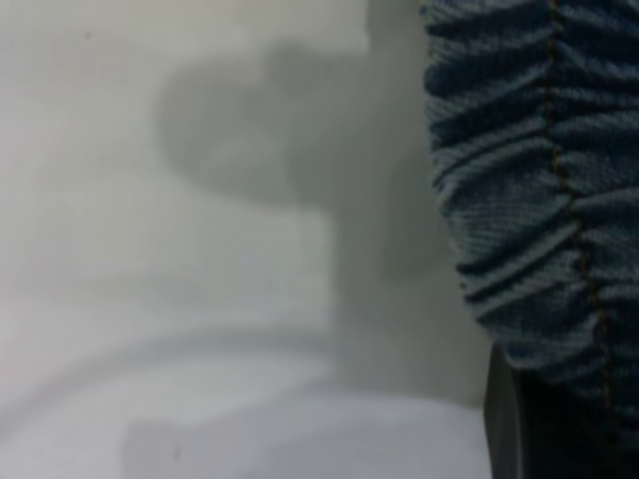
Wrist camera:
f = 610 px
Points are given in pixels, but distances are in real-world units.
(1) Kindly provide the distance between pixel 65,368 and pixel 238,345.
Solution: Approx. 59 millimetres
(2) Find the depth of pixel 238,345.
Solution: Approx. 215 millimetres
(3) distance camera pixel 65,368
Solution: Approx. 212 millimetres
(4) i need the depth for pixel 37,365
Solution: Approx. 211 millimetres
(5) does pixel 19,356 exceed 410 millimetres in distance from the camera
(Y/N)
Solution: N
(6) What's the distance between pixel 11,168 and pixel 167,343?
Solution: Approx. 80 millimetres
